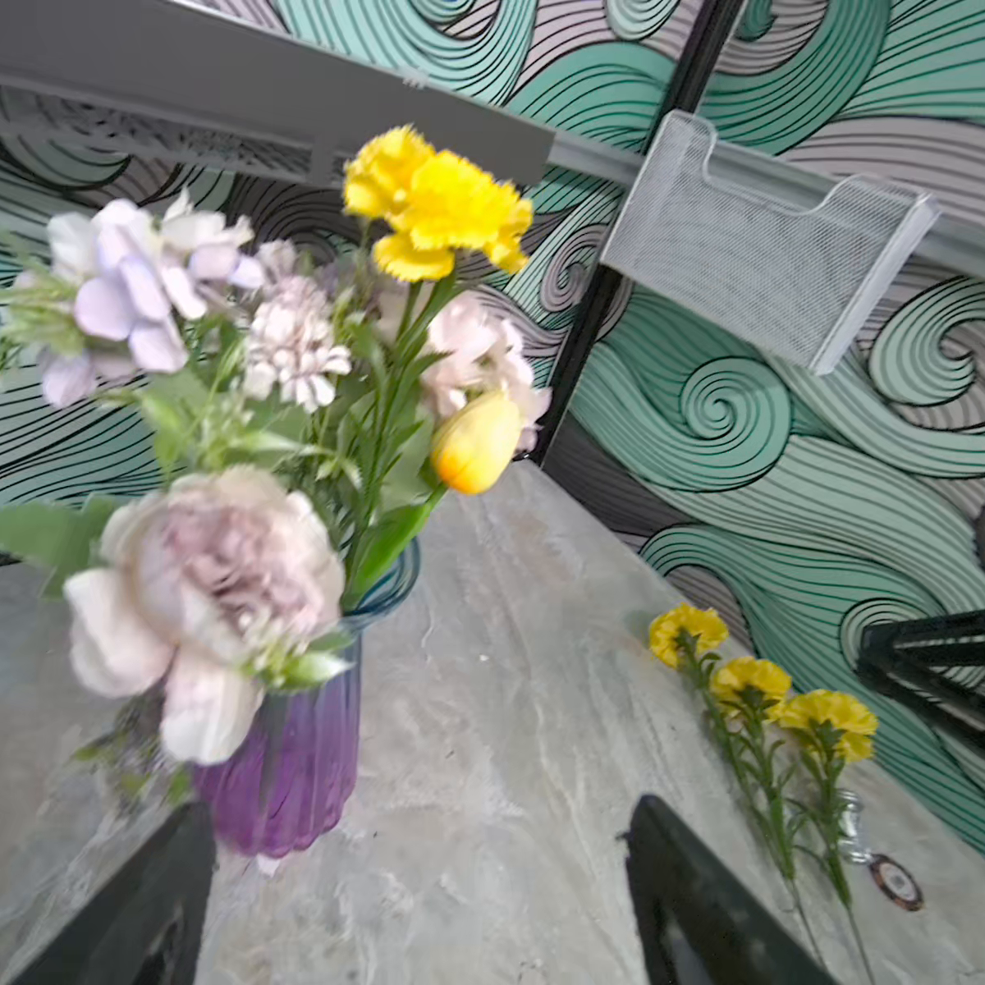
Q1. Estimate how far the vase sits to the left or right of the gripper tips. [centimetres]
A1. Should be 8.1 cm left.

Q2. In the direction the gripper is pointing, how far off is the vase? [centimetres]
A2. About 15.1 cm, forward only.

